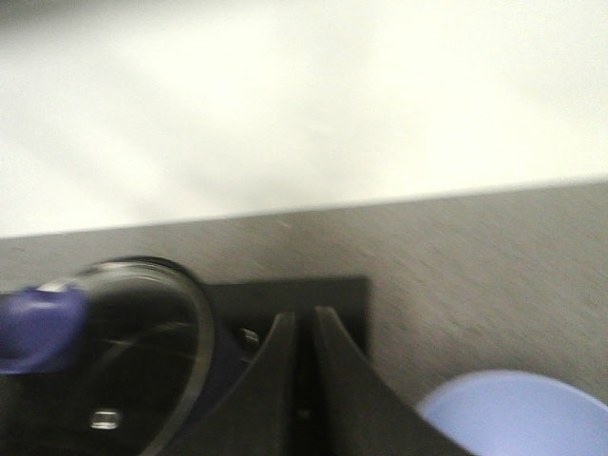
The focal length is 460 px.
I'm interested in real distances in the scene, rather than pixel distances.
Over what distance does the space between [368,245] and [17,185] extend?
17.82 inches

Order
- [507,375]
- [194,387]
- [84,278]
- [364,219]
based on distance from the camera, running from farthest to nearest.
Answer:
1. [364,219]
2. [84,278]
3. [507,375]
4. [194,387]

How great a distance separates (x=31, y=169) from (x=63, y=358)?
0.395 metres

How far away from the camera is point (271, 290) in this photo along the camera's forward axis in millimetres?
487

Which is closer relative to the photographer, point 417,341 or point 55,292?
point 55,292

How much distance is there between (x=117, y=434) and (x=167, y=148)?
1.119 ft

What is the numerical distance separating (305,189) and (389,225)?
0.107 metres

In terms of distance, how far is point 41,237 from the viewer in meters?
0.675

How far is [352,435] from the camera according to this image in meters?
0.064

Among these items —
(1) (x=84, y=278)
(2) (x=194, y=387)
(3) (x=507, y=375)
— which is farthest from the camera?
(1) (x=84, y=278)

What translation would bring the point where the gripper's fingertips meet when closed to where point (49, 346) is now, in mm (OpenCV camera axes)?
(-140, 37, 137)

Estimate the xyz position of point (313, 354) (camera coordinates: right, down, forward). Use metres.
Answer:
(0.001, 0.029, 0.097)

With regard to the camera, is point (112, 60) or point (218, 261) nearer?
point (112, 60)

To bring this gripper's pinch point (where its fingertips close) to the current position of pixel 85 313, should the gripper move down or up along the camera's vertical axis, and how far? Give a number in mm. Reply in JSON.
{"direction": "down", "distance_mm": 23}

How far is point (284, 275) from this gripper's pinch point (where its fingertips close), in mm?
387

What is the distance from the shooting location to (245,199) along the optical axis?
22.43 inches

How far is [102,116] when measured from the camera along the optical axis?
0.503 metres

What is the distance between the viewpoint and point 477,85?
430 mm

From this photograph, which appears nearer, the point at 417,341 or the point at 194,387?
the point at 194,387

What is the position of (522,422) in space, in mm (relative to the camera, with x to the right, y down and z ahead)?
(145, 138, 317)

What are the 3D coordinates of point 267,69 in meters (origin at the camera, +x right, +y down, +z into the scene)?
(-0.038, -0.141, 0.442)

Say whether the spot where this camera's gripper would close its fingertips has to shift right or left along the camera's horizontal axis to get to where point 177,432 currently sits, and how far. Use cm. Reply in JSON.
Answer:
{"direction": "left", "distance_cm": 6.8}

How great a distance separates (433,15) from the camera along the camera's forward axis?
39.1 cm

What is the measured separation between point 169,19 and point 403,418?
430 mm

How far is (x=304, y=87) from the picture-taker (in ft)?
1.480

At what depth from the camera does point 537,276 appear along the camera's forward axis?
42.2 cm

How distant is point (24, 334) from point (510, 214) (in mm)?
429
